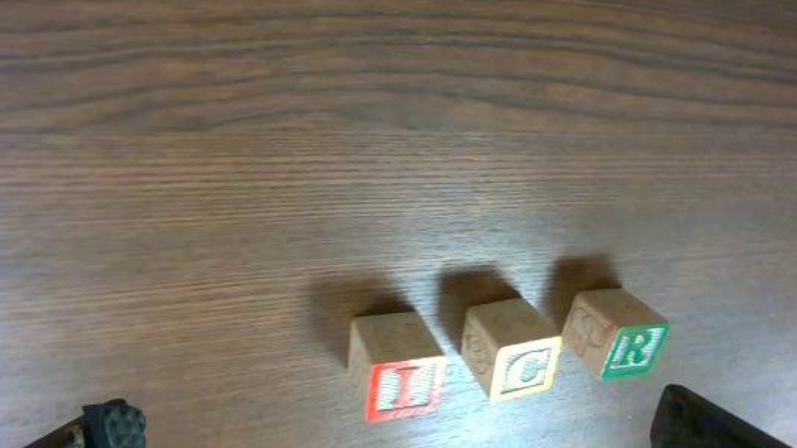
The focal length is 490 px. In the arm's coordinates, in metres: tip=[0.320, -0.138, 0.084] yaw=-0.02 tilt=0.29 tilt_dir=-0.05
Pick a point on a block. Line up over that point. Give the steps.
Block: pixel (510, 336)
Spot straight below the gripper: (304, 231)
Offset right in the image ≈ 0.078 m
Offset up in the image ≈ -0.047 m
Image right, in the arm's axes = (cos(yaw), sin(yaw)) = (cos(-0.02), sin(-0.02)) = (1.000, -0.020)
Image up, in the arm's axes = (-sin(yaw), cos(yaw)) = (0.020, 1.000)
Move = offset right · image right + offset up · image up = 0.078 · (1.000, -0.020) + (-0.047) · (0.020, 1.000) = (0.077, -0.049) m
Target = tip + move = (0.320, -0.138) + (0.077, -0.049) = (0.397, -0.187) m
Length of the move = √(0.077² + (-0.049)²) = 0.091 m
Lined up before the move (within 0.02 m)? 0.091 ≥ 0.02, so no
